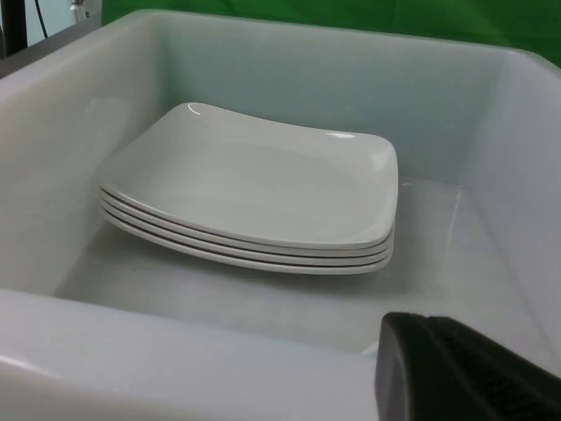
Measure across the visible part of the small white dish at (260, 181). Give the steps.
Physical size ≈ 24.4 cm
Edge pixels: (119, 152), (395, 204)
Size in pixels = sqrt((395 - 119)^2 + (204 - 152)^2) = 281 px
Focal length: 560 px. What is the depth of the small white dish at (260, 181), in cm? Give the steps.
Depth = focal length * physical size / size in pixels = 560 * 24.4 / 281 = 48.6 cm
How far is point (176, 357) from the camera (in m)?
0.154
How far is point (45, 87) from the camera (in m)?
0.371
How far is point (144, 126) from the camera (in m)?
0.575
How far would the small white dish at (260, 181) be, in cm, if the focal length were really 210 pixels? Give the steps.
Depth = focal length * physical size / size in pixels = 210 * 24.4 / 281 = 18.2 cm
